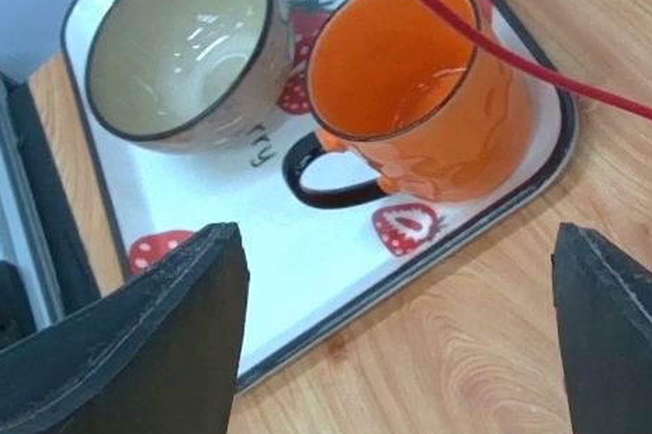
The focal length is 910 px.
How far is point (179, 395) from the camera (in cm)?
10.8
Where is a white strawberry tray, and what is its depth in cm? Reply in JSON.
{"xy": [332, 259], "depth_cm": 48.1}
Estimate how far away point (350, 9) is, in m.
0.435
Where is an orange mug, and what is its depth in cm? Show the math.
Position in the image: (450, 139)
Edges: (308, 60), (485, 194)
Apparent size = √((485 − 308)² + (194 − 60)²) = 222 px
Physical size ≈ 10.8 cm
Distance = focal length × physical size ÷ apparent size = 910 × 10.8 ÷ 222 = 44.3 cm
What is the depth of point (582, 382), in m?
0.121
